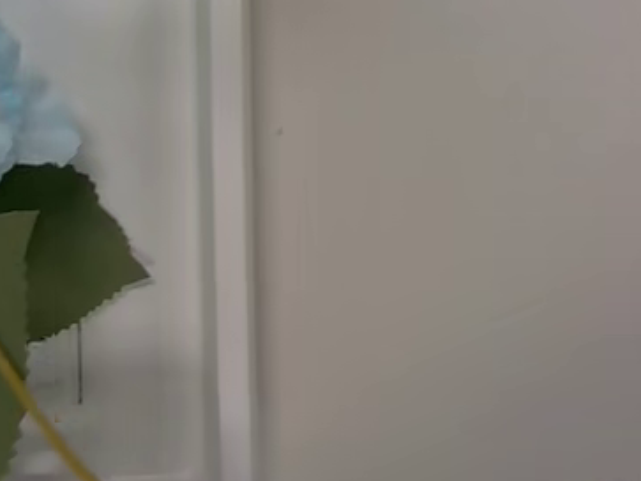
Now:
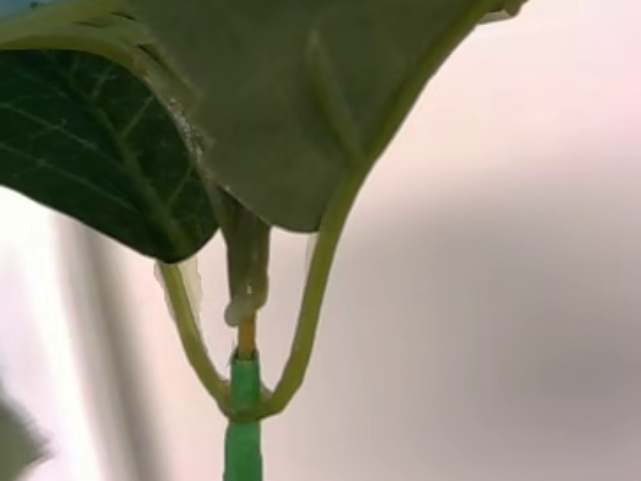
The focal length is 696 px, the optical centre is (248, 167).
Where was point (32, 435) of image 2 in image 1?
[138, 252]
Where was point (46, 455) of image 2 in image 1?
[151, 277]
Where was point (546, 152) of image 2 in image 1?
out of view
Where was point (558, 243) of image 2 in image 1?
out of view
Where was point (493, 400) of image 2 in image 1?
[620, 292]
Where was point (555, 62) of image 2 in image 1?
out of view
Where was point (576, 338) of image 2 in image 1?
out of view
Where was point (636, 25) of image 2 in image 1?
out of view
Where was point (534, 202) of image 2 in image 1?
out of view
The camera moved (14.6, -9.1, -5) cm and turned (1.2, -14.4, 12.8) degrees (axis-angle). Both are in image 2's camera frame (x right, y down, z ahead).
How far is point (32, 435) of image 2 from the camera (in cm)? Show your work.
Same point in image 1: (138, 252)
Lens distortion: small
With the camera's turn undone = (138, 252) rotated by (-1.2, 14.4, -12.8) degrees = (336, 269)
Parallax in x = 336 - 32 = 304 px
Pixels from centre = 336 - 248 = 88 px
Depth = (focal length × move right - pixels from centre × move ahead) / parallax = (696 × 14.6 - 88 × (-5)) / 304 = (10161.6 - (-440)) / 304 = 10601.6 / 304 = 34.9 cm
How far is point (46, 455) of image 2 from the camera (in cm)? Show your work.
Same point in image 1: (151, 277)
Lens distortion: small
With the camera's turn undone = (151, 277) rotated by (-1.2, 14.4, -12.8) degrees = (354, 291)
Parallax in x = 354 - 46 = 308 px
Pixels from centre = 354 - 248 = 106 px
Depth = (focal length × move right - pixels from centre × move ahead) / parallax = (696 × 14.6 - 106 × (-5)) / 308 = (10161.6 - (-530)) / 308 = 10691.6 / 308 = 34.7 cm
